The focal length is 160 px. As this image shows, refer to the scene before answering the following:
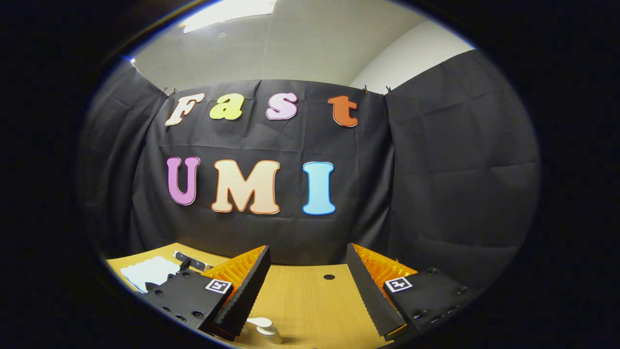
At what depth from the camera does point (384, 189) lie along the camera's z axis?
0.873 meters

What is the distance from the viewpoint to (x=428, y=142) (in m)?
0.632

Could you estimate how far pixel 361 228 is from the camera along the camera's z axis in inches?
32.43

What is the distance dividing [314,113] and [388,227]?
3.081 ft

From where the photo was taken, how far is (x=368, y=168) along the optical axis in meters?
0.869

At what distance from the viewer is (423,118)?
2.163 feet

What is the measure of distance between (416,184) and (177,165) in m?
1.400

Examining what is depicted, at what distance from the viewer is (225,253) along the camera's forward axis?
27.32 inches

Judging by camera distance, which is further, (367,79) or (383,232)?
(367,79)

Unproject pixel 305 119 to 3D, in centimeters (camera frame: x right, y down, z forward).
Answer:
(-2.6, -41.0, 88.4)

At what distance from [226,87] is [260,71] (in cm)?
144.5

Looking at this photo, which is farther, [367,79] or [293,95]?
[367,79]

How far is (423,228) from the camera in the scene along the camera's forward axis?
0.593 m

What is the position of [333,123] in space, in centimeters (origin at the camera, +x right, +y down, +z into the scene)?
(14.3, -39.6, 90.7)

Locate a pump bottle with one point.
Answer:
(263, 330)

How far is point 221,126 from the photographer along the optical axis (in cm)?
79.4

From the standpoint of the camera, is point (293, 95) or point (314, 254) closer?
point (314, 254)

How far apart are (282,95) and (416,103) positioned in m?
0.891
